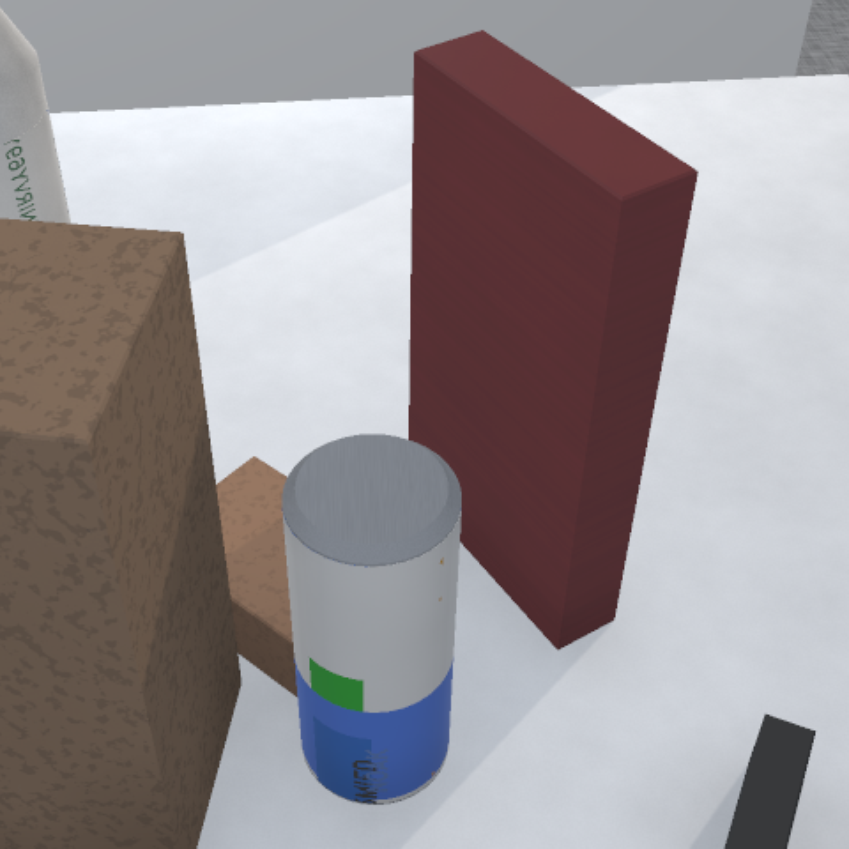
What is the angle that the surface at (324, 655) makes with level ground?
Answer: 90°
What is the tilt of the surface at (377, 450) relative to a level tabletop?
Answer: 0°
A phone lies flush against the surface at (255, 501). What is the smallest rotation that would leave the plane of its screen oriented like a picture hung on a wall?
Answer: 90°
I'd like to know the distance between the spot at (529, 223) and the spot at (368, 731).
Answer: 0.17 m
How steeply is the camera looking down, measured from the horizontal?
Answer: 43°
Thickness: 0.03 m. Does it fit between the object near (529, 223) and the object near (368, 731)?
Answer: yep
